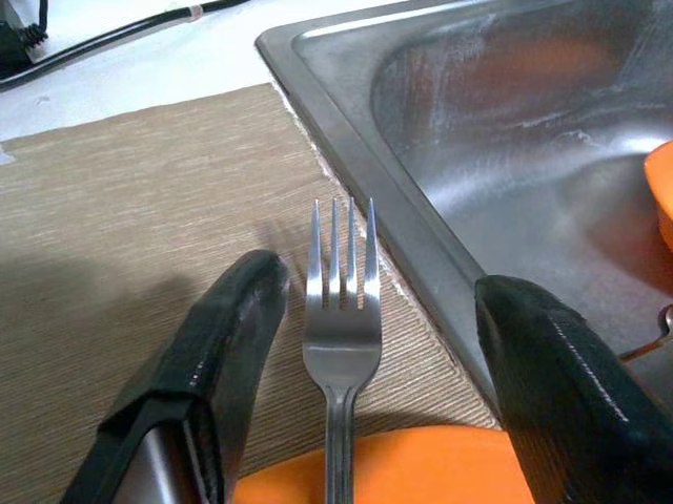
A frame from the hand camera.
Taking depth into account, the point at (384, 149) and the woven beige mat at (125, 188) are 13.5 cm apart.
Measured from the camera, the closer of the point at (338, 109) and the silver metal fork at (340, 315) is the silver metal fork at (340, 315).
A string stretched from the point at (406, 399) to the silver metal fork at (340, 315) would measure 3.6 cm.
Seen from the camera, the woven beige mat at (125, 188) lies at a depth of 21.0 cm.
